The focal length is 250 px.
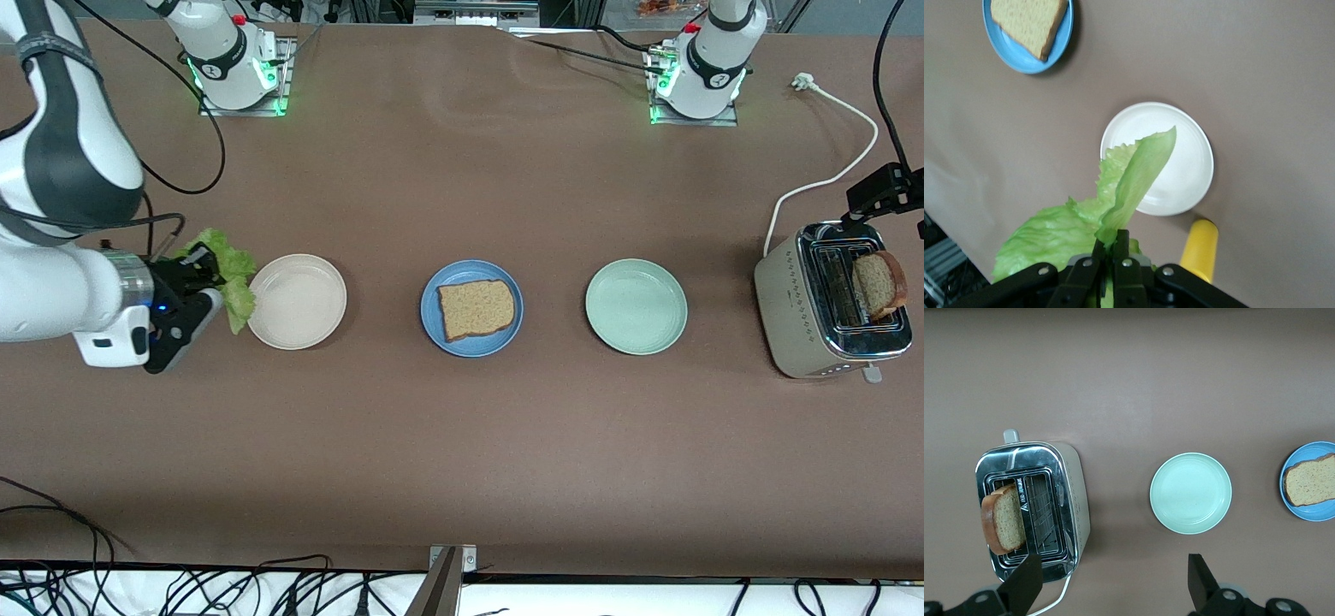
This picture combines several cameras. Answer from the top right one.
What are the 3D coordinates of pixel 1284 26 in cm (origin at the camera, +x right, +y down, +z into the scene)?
(19.9, -16.7, 32.0)

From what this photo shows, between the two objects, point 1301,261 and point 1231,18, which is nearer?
point 1231,18

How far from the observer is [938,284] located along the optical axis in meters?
1.211

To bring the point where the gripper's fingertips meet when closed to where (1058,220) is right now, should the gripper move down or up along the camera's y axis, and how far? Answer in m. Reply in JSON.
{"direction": "up", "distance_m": 0.019}

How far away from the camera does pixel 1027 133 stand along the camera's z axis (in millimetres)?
541

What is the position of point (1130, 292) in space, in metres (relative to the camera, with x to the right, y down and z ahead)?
(0.000, 0.050, 0.091)

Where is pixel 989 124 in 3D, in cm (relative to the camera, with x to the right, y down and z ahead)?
(-33.0, -7.2, 57.6)

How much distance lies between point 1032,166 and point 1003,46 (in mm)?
251

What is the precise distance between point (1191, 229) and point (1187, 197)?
6.1cm

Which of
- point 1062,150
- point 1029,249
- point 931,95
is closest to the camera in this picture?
point 1029,249

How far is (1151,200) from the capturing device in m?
0.454

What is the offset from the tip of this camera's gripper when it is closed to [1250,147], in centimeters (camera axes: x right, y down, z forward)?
(19.3, -7.2, 21.3)

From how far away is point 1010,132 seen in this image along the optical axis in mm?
558

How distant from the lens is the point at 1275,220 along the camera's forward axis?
0.393 m

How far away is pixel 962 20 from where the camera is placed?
52.0 cm

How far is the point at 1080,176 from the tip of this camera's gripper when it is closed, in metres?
0.368

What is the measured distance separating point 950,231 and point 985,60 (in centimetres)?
56.9

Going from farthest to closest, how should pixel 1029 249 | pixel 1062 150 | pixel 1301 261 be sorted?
1. pixel 1062 150
2. pixel 1301 261
3. pixel 1029 249

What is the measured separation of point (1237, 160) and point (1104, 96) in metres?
0.250

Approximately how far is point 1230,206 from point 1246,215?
29mm

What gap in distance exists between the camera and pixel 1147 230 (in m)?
0.492

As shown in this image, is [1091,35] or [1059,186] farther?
[1059,186]

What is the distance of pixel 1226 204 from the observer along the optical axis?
416 millimetres

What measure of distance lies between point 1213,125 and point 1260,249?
0.225 metres

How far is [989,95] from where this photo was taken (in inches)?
21.71

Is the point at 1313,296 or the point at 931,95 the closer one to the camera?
the point at 1313,296

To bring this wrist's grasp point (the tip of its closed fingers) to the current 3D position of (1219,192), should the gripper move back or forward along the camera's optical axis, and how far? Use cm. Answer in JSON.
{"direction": "forward", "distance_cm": 25.1}
